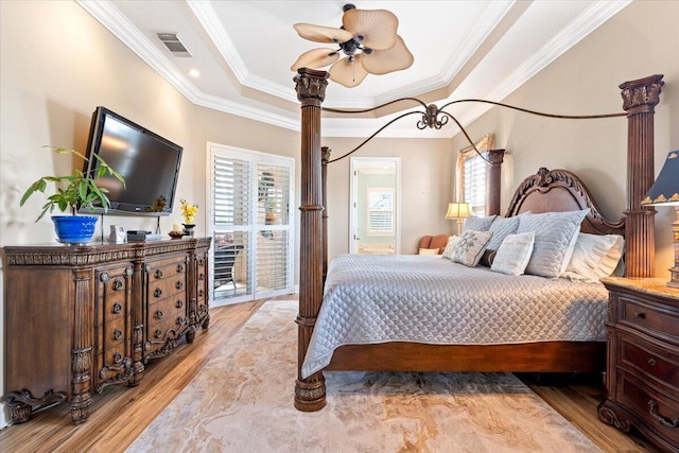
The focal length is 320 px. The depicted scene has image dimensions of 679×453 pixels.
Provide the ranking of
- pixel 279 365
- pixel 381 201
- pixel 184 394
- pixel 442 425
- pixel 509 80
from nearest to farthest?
pixel 442 425 → pixel 184 394 → pixel 279 365 → pixel 509 80 → pixel 381 201

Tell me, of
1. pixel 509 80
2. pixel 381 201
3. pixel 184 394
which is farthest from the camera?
pixel 381 201

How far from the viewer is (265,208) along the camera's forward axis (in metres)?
4.91

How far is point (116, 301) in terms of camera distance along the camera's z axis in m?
2.01

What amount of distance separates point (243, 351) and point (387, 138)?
4.21 m

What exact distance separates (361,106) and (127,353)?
14.1 feet

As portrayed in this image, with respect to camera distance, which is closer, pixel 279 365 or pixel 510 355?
pixel 510 355

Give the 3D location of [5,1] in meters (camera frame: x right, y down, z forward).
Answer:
(-1.85, -1.25, 1.79)

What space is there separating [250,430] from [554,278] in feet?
6.88

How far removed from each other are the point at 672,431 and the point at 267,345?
264cm

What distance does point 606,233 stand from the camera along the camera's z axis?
2320 mm

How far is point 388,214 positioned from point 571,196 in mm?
6959

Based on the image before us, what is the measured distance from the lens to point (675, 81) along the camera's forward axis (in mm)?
1939

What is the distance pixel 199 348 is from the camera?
115 inches

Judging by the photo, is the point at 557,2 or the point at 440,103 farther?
the point at 440,103

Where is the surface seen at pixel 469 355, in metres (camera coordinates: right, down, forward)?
(0.80, 0.80, 2.00)

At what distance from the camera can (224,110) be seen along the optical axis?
4.49 metres

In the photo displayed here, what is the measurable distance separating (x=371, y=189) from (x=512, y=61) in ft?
21.5

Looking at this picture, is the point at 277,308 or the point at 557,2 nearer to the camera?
the point at 557,2

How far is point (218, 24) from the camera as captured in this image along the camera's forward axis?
3055 mm

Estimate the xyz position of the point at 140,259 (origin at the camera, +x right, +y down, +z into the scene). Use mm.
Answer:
(-1361, 225, 2213)

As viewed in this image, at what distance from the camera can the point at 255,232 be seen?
15.6 ft

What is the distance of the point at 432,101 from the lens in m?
4.41
